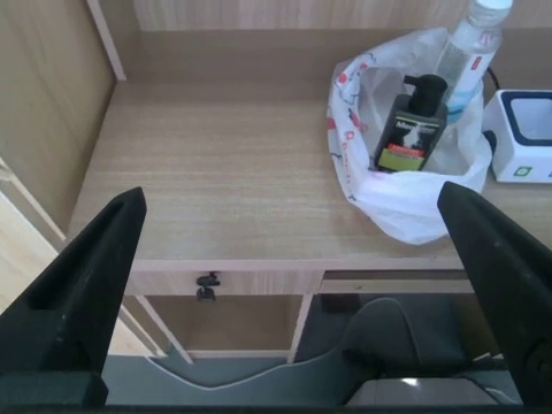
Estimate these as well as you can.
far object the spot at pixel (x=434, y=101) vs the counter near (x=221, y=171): the counter near (x=221, y=171)
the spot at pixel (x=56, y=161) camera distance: 45.4 cm
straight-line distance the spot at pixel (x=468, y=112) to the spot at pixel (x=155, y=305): 56.8 cm
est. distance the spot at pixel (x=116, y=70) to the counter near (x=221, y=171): 25.5 cm
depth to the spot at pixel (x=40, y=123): 41.9 cm
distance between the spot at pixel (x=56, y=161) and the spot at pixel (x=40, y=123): 5.3 cm
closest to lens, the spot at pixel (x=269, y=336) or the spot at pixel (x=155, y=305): the spot at pixel (x=155, y=305)
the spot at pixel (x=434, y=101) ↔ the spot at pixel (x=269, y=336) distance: 70.9 cm
